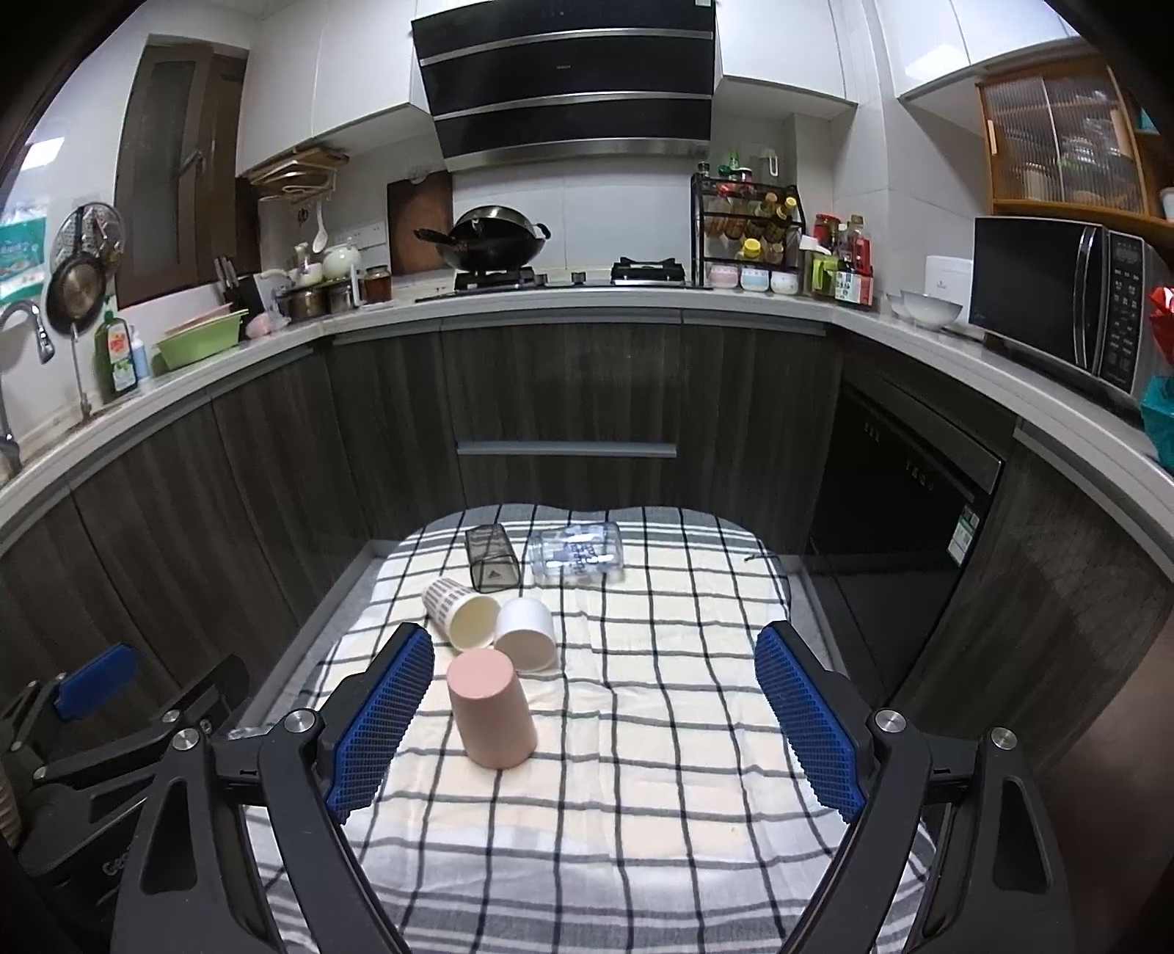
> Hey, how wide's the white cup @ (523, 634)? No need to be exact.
Measured across, the white cup @ (523, 634) comes to 62 mm.
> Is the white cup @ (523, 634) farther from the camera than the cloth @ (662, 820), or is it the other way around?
When the white cup @ (523, 634) and the cloth @ (662, 820) are compared by camera distance, the farther is the white cup.
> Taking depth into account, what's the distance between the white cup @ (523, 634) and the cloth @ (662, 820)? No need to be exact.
Straight-line distance, the white cup @ (523, 634) to the cloth @ (662, 820): 232 mm.
